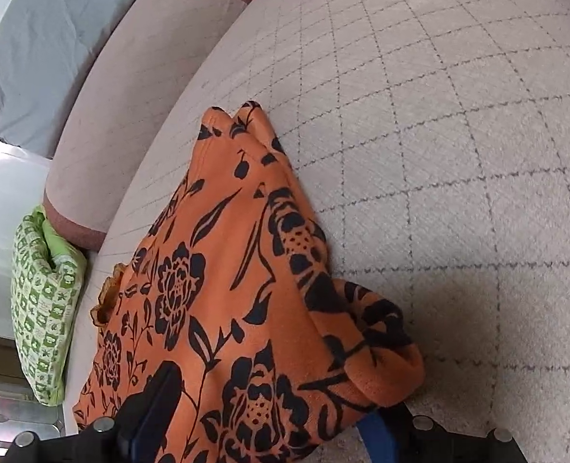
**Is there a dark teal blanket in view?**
no

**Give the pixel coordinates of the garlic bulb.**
I can't see the garlic bulb here.

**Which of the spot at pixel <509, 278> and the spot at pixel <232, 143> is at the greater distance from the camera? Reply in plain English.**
That's the spot at pixel <232, 143>.

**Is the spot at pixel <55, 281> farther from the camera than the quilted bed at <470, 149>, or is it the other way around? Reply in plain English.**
The spot at pixel <55, 281> sits farther back.

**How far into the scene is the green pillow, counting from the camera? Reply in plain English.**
That's 52.2 centimeters.

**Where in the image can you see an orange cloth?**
<235, 293>

